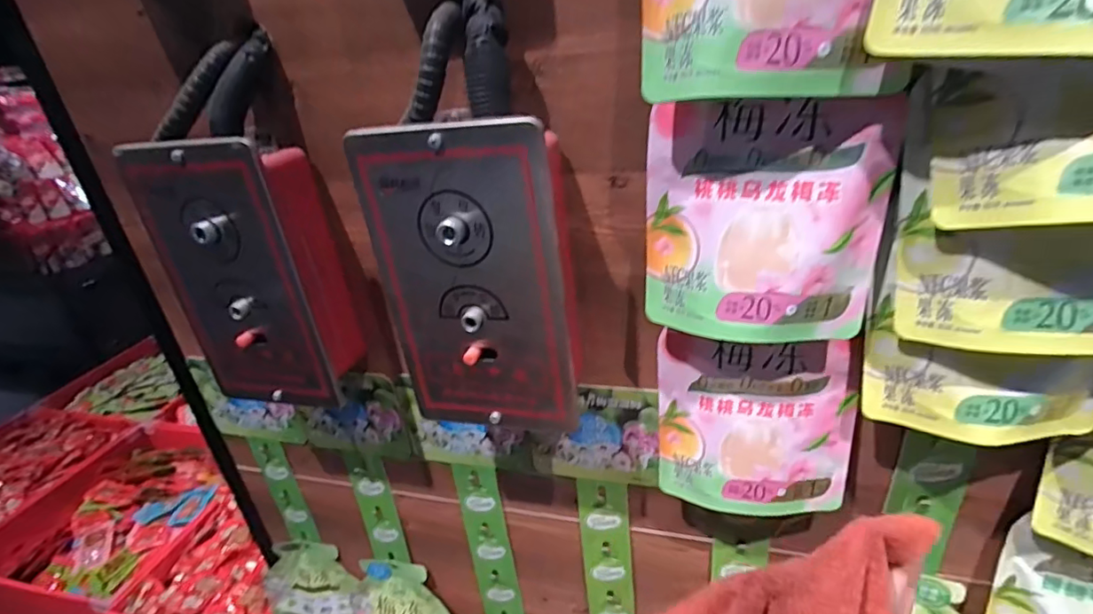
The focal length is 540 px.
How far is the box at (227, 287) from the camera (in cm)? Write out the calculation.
Endpoints: (203, 138), (293, 404)
Actual size ~ 21.9 cm
Size in the image = sqrt((293 - 203)**2 + (404 - 138)**2) = 281 px
Depth = focal length * actual size / size in the image = 540 * 21.9 / 281 = 42.1 cm
